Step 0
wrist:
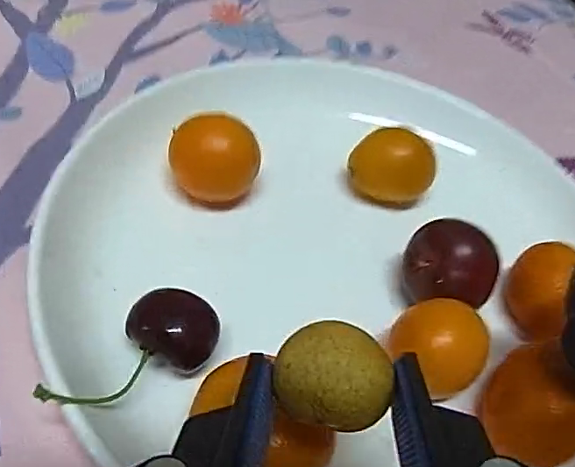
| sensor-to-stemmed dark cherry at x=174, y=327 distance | 16 cm. |
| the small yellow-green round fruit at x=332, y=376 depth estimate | 11 cm. |
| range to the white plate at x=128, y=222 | 21 cm. |
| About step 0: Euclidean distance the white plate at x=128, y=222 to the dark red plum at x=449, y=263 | 13 cm. |
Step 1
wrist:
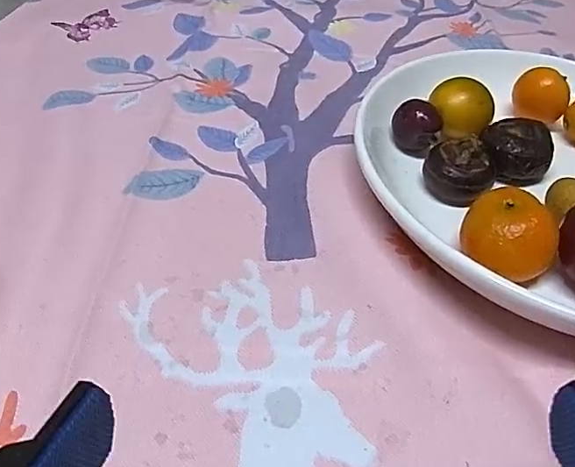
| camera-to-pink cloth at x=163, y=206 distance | 27 cm. |
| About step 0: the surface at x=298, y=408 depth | 11 cm. |
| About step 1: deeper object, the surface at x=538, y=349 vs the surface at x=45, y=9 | The surface at x=45, y=9. |
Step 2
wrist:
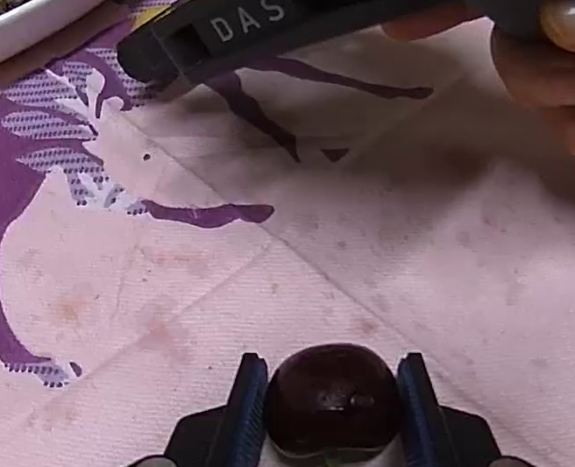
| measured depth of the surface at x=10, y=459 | 12 cm. |
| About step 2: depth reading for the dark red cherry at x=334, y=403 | 11 cm. |
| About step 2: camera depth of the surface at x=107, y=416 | 13 cm. |
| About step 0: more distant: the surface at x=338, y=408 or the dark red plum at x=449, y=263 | The dark red plum at x=449, y=263. |
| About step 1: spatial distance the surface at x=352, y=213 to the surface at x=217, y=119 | 13 cm. |
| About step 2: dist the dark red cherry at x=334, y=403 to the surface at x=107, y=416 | 6 cm. |
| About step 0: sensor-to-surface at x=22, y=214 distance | 21 cm. |
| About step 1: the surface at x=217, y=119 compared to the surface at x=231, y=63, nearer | The surface at x=217, y=119. |
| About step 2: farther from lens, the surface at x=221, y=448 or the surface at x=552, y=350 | The surface at x=552, y=350. |
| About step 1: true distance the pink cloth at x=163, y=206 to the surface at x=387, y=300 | 13 cm. |
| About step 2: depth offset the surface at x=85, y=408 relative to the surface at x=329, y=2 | 4 cm. |
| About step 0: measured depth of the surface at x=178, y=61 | 31 cm. |
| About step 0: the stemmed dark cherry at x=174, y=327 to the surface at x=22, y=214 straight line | 10 cm. |
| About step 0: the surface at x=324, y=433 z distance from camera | 14 cm. |
